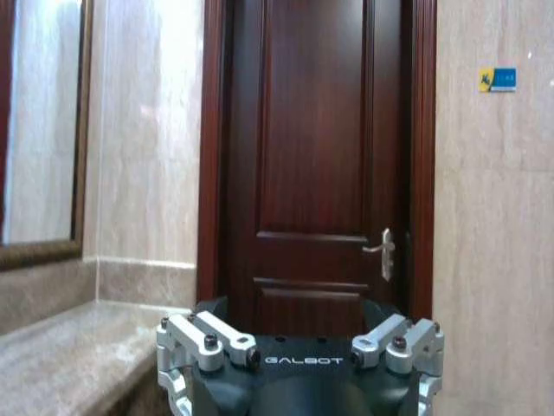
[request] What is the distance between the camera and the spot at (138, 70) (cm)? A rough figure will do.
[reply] 106 cm.
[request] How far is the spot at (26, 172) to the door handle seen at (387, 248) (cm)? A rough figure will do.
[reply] 116 cm.
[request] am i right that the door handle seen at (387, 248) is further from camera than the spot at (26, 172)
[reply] Yes.
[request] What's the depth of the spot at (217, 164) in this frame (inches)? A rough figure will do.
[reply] 39 in.
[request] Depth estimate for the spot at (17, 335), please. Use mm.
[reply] 752 mm.
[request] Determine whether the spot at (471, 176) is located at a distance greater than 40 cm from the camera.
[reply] Yes.
